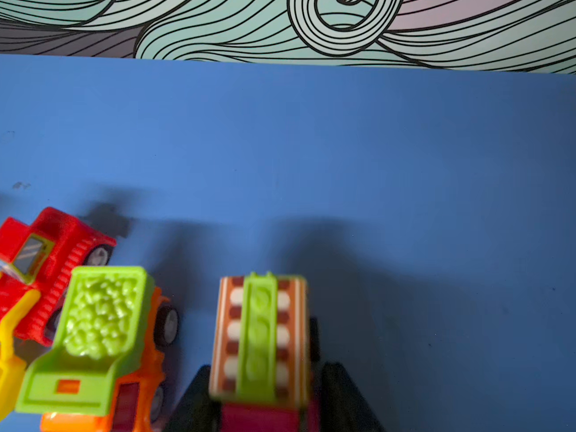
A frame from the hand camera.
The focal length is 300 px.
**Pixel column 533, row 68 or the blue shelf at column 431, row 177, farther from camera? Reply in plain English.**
Depth comparison of pixel column 533, row 68 and the blue shelf at column 431, row 177: the farther is pixel column 533, row 68.

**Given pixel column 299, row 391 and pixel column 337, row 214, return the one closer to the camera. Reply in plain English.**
Measured from the camera, the closer of pixel column 299, row 391 and pixel column 337, row 214 is pixel column 299, row 391.

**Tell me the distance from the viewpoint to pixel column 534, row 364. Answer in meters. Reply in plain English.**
From the lens, pixel column 534, row 364 is about 0.105 m away.

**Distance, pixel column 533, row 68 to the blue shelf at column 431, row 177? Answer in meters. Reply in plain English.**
The distance separating pixel column 533, row 68 and the blue shelf at column 431, row 177 is roughly 0.318 m.

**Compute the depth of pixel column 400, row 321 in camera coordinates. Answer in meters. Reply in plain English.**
Pixel column 400, row 321 sits 0.111 m from the camera.

